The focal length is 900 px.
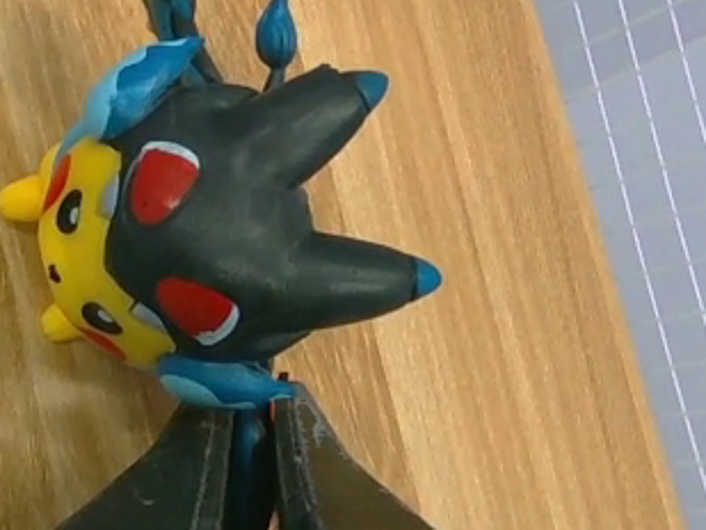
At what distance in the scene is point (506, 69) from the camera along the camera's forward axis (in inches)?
9.52

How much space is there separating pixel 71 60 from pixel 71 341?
0.164 ft

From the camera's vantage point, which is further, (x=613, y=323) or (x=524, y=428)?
(x=613, y=323)

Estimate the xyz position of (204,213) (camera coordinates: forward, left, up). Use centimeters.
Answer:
(10.1, 1.7, 0.6)

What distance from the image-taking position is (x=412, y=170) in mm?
209

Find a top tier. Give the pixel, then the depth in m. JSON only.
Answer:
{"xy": [508, 183], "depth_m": 0.232}

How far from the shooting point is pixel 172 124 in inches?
4.11

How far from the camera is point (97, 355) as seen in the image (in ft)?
0.485

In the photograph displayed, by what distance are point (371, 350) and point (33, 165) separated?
0.081 m

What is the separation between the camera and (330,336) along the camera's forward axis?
0.183 meters

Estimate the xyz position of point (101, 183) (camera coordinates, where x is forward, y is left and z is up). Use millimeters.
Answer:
(104, 30, 10)

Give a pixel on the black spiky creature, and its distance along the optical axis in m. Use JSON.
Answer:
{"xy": [229, 227], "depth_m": 0.102}

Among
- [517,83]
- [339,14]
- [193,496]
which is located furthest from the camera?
[517,83]

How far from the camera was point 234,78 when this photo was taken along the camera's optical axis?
0.178 meters

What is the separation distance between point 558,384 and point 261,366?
0.435 feet

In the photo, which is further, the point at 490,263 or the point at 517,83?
the point at 517,83

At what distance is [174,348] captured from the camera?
11.0cm

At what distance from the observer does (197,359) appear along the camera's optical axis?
11.1cm

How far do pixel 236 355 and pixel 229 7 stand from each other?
0.096 m
